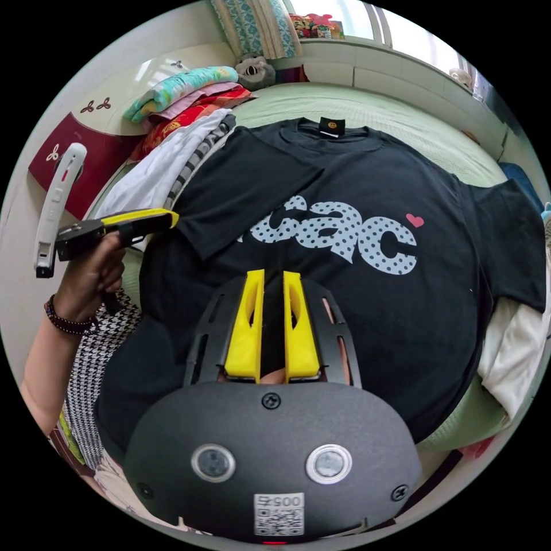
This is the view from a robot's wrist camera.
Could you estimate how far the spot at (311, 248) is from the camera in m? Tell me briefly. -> It's roughly 0.204 meters from the lens.
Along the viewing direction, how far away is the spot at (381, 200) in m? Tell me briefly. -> 0.211 meters from the camera.
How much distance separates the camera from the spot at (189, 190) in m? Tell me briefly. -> The spot at (189, 190) sits about 0.274 meters away.
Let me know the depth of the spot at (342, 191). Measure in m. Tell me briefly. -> Depth: 0.225 meters.
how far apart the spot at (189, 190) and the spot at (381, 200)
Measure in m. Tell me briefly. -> Just about 0.360 meters.
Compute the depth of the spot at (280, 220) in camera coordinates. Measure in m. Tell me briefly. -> Roughly 0.225 meters.
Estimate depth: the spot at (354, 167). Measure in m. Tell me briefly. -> It's 0.239 meters away.
